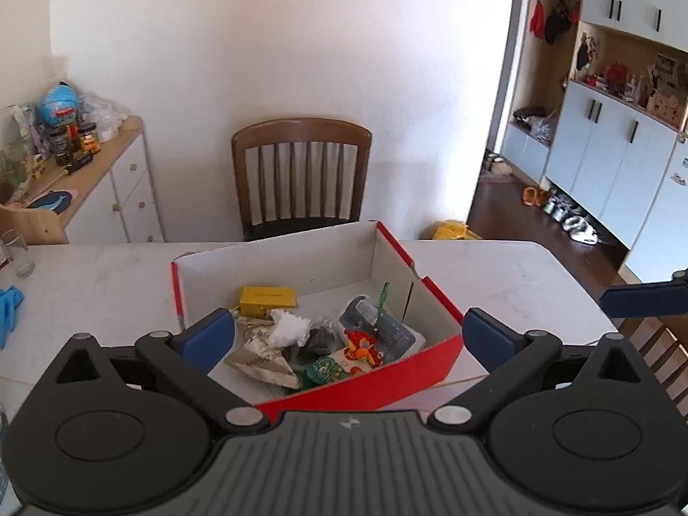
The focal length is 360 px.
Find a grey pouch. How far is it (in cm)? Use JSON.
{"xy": [381, 330], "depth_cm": 39.9}
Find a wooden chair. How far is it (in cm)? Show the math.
Pixel: (301, 175)
Edge pixels: (235, 184), (368, 163)
Size in the image = √((368 - 235)² + (184 - 163)²) = 135 px
Real size ≈ 44.5 cm
Depth = focal length · real size / size in the image = 360 · 44.5 / 135 = 118.7 cm
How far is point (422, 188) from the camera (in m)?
1.408
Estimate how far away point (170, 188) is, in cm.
117.9
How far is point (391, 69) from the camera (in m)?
1.113
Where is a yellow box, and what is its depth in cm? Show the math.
Pixel: (268, 297)
Edge pixels: (238, 302), (296, 302)
Size in the image = 296 - 238 = 58 px
Real size ≈ 7.3 cm
Depth = focal length · real size / size in the image = 360 · 7.3 / 58 = 45.3 cm
